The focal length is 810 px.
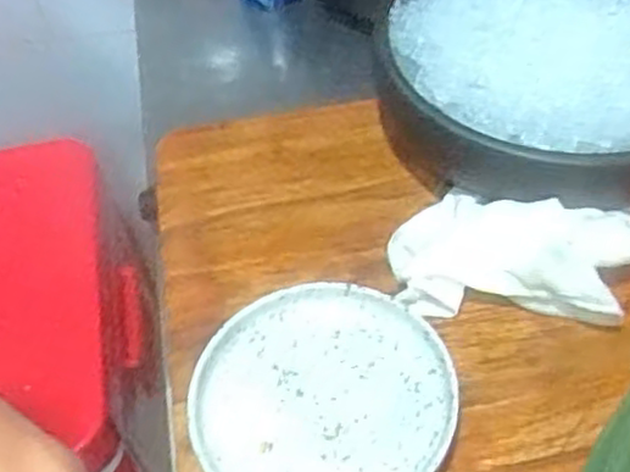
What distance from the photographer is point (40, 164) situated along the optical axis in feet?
3.57

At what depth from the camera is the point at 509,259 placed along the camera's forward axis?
44.9 cm

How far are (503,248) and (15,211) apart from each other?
0.81m

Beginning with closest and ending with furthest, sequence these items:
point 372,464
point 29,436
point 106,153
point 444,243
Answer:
point 29,436, point 372,464, point 444,243, point 106,153

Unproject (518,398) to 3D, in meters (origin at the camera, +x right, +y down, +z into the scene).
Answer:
(0.110, 0.088, 0.434)

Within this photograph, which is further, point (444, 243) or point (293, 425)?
point (444, 243)

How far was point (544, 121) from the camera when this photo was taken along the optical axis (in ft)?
1.53

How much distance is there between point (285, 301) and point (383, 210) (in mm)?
98

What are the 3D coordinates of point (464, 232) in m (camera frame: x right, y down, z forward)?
(0.088, -0.002, 0.469)

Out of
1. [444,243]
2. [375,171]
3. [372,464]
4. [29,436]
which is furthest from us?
[375,171]

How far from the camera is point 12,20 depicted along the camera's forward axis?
1.02 metres

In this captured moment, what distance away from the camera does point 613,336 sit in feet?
1.47

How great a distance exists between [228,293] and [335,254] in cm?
6.9

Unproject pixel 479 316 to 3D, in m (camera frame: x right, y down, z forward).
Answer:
(0.095, 0.047, 0.464)

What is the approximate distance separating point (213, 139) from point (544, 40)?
230mm

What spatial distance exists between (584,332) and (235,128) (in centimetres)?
27.0

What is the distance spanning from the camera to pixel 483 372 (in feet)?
1.46

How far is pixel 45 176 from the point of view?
108.7cm

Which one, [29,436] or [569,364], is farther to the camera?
[569,364]

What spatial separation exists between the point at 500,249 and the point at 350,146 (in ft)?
0.48

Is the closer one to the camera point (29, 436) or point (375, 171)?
point (29, 436)

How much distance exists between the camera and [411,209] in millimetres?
517

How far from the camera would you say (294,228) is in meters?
0.52
